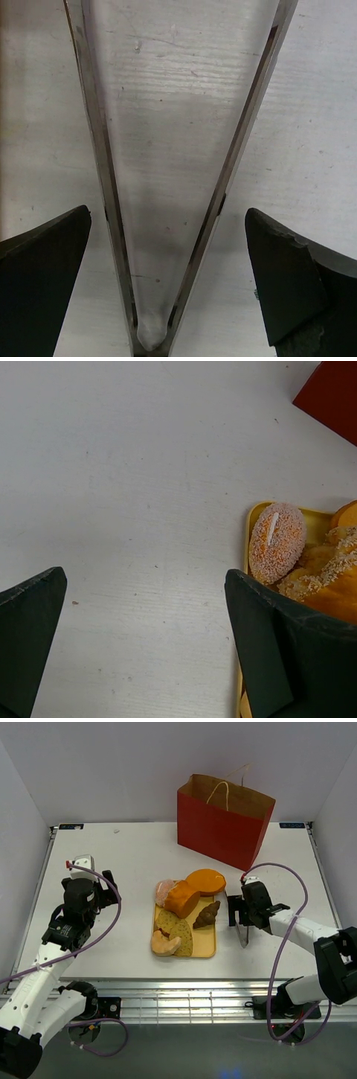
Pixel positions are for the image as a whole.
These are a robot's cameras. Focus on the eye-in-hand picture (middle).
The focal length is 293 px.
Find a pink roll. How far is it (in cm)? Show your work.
Pixel: (277, 541)
Edge pixels: (252, 534), (300, 554)
Size in pixels = √((300 - 252)² + (554 - 534)²) = 52 px
True size ≈ 6.1 cm
Distance from the camera = focal length × true size / size in pixels = 293 × 6.1 / 52 = 34.4 cm
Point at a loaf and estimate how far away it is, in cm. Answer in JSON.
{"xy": [353, 584], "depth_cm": 27.8}
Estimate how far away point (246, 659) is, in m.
0.12
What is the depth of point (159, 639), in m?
0.34
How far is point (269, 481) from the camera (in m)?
0.43
